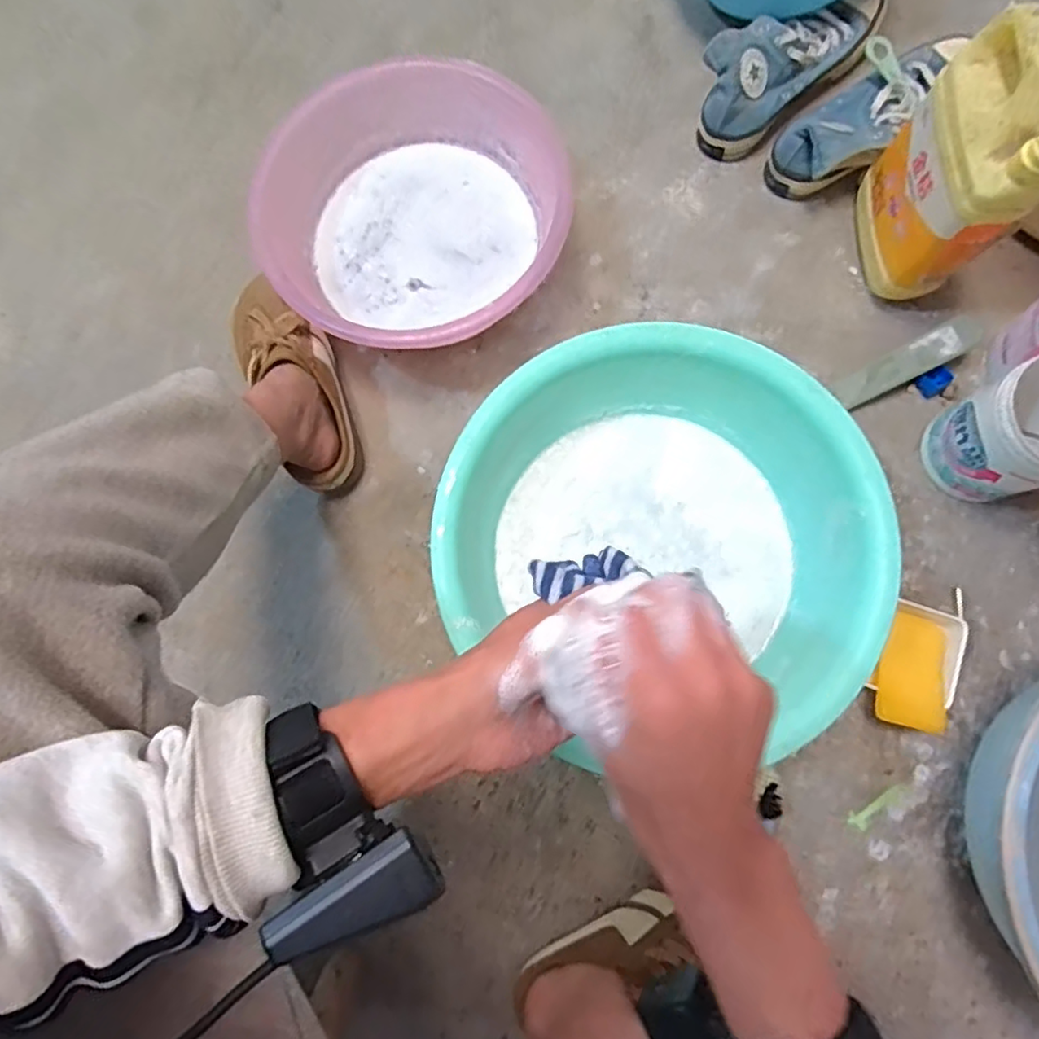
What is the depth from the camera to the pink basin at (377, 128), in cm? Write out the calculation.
Edge pixels: (248, 204), (573, 204)
Real size across the view ~ 33.2 cm
Apparent size = 573 - 248 = 325 px
Focal length ~ 630 px
Depth = focal length * real size / apparent size = 630 * 33.2 / 325 = 64.4 cm
